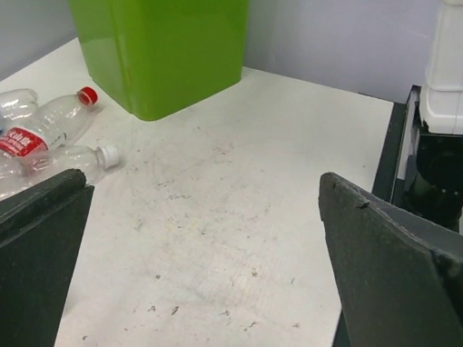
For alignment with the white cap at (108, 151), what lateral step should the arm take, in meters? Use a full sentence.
Measured sideways from the fingers, the position of the white cap at (108, 151) is 0.148 m to the left.
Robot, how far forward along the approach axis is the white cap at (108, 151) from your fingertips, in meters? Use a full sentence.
Counting only the direction the gripper points, the white cap at (108, 151) is ahead of the jaw tips by 0.249 m.
